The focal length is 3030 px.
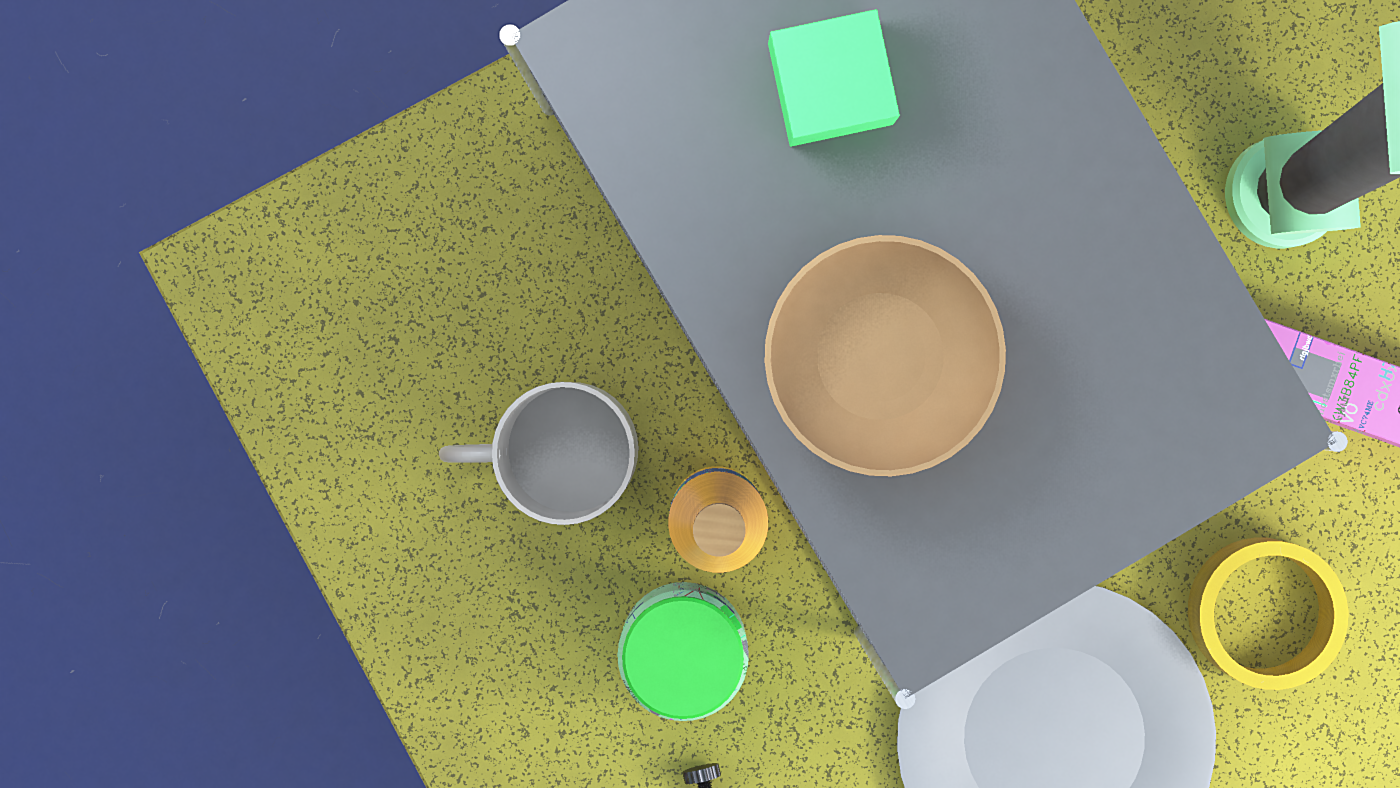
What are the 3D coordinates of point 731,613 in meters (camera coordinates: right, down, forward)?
(0.019, 0.136, 1.877)

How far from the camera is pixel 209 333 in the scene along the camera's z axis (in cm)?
195.7

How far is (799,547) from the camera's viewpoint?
195.8cm

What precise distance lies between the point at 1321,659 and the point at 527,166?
59.4 centimetres

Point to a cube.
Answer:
(833,77)

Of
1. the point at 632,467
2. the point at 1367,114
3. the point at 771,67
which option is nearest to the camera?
the point at 1367,114

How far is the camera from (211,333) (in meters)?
1.957

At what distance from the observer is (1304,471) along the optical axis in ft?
6.423

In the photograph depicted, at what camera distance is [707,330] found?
1.546 meters

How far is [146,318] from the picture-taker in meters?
2.645

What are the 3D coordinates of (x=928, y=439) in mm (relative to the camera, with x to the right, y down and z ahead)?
(115, 23, 1526)

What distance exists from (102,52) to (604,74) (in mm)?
1203

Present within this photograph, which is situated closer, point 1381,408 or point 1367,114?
point 1367,114

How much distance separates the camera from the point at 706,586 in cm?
195.0

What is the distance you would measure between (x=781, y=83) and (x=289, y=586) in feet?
4.141

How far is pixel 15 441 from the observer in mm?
2646

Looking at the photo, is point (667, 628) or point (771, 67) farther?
point (667, 628)

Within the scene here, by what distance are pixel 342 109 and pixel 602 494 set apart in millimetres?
798
